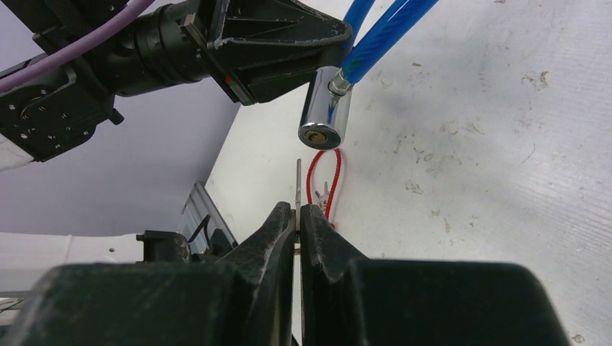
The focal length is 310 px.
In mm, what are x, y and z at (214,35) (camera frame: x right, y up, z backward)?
(-55, 85, -193)

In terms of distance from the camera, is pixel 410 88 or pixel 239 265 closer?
pixel 239 265

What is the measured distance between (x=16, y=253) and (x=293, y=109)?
15.60 inches

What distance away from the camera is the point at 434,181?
293 mm

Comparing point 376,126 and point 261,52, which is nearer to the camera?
point 261,52

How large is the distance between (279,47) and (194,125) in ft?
1.777

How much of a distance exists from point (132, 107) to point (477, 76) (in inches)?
23.28

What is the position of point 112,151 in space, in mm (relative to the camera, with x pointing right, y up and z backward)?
(-383, 41, -621)

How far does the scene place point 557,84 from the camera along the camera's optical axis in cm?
23.8

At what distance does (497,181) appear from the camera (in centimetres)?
25.2

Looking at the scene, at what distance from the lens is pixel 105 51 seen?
0.235 metres

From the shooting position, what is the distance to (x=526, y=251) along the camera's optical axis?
225 mm

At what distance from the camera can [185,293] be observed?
0.106 feet

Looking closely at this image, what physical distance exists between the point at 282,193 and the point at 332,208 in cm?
11.0

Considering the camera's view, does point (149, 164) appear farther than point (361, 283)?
Yes

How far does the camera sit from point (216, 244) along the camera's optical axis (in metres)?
0.565

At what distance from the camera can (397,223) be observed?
1.022ft

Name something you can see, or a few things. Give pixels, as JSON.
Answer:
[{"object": "purple cable", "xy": [74, 50]}]
